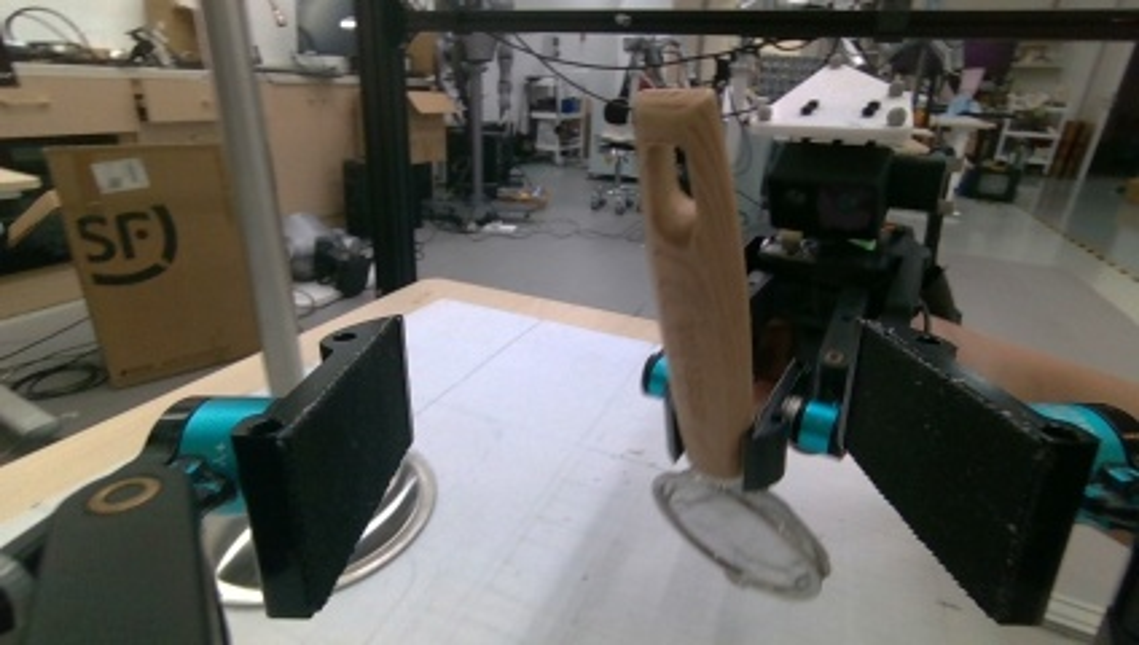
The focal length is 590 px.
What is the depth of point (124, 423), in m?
0.43
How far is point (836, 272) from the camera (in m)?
0.22
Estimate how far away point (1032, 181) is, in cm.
501.9
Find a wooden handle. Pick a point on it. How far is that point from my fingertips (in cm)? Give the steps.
Where the fingertips would meet: pixel (619, 361), depth ≈ 11.4 cm
Wooden handle: pixel (694, 227), depth ≈ 12.7 cm
Ahead = object depth − fingertip depth = 12.7 − 11.4 = 1.3 cm
Right of the fingertips ≈ 1.8 cm
Down from the fingertips ≈ -2.8 cm
Distance = √(ahead² + right² + down²) = √(1.3² + 1.8² + (-2.8)²) = 3.6 cm
